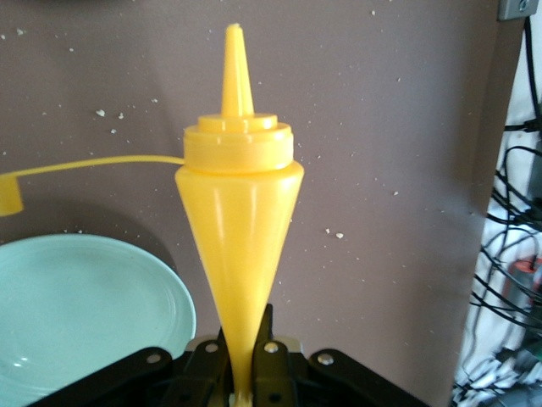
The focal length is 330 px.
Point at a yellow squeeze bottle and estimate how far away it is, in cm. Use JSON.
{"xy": [240, 177], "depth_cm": 10.2}
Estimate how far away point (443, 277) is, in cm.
46.1
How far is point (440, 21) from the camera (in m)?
0.300
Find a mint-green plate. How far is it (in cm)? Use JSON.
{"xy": [87, 300], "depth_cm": 28.1}
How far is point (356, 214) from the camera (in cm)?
35.7
